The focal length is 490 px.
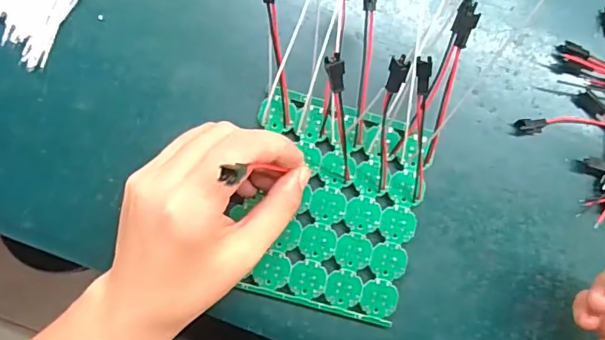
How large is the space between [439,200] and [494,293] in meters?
0.07

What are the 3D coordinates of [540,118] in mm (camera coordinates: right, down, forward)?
(150, -32, 299)

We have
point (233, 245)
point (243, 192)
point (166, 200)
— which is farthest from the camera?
point (243, 192)

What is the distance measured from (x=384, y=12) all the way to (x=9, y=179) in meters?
0.25

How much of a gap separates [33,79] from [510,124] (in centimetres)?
29.6

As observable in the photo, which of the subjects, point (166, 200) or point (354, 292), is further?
point (354, 292)

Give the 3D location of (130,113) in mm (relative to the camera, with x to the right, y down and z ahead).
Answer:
(-104, -35, 311)

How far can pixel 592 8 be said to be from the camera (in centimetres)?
30.5

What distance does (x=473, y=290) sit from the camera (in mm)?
305

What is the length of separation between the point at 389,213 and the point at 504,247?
0.251ft

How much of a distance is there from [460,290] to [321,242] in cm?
9.3

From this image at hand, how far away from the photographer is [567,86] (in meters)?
0.30

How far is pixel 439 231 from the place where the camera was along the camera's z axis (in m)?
0.30

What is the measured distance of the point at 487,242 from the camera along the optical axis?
304mm

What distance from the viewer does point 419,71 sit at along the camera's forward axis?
229mm

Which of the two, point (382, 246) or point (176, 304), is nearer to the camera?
point (176, 304)

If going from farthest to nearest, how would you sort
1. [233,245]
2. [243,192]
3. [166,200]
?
[243,192] → [233,245] → [166,200]

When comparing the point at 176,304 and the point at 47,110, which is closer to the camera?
the point at 176,304

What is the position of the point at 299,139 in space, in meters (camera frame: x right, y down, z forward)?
(-0.001, -0.019, 0.299)

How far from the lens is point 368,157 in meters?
0.30

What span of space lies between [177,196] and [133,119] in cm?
10.5

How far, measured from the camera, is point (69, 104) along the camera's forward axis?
31.0cm

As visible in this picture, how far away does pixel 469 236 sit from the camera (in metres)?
0.30
